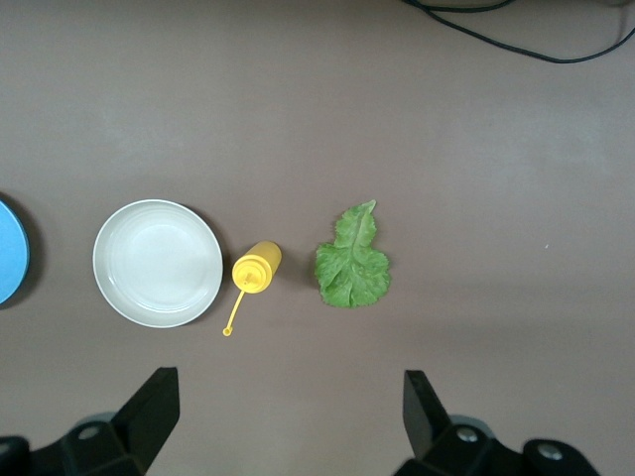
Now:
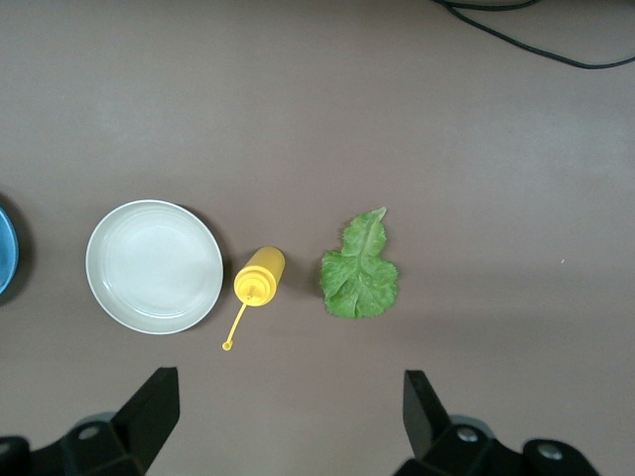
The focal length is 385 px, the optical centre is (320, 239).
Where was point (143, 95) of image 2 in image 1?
[144, 101]
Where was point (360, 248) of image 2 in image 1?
[352, 239]
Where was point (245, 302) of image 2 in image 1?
[243, 289]
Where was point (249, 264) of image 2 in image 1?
[246, 254]
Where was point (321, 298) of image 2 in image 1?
[317, 289]
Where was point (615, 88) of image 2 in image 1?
[588, 81]
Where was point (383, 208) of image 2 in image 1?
[373, 201]
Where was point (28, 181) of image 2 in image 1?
[37, 186]
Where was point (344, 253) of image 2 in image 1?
[337, 244]
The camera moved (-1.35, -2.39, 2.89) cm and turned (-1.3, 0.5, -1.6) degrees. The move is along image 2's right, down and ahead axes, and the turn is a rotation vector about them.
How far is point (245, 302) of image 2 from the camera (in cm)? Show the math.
In image 1: (243, 289)
Lens distortion: small
With the camera's turn undone = (243, 289) rotated by (1.3, -0.5, 1.6) degrees = (238, 278)
Parallax in y = 278 − 302 = -24 px
Pixels from centre = 278 − 239 = 39 px
Depth = (focal length × move down − pixels from centre × move ahead) / parallax = (385 × (-2.39) − 39 × 2.89) / (-24) = (-920.15 − 112.71) / (-24) = -1032.86 / (-24) = 43.0 cm
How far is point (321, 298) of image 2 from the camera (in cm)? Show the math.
In image 1: (317, 289)
Lens distortion: small
With the camera's turn undone = (317, 289) rotated by (1.3, -0.5, 1.6) degrees = (312, 280)
Parallax in y = 280 − 298 = -18 px
Pixels from centre = 280 − 239 = 41 px
Depth = (focal length × move down − pixels from centre × move ahead) / parallax = (385 × (-2.39) − 41 × 2.89) / (-18) = (-920.15 − 118.49) / (-18) = -1038.64 / (-18) = 57.7 cm
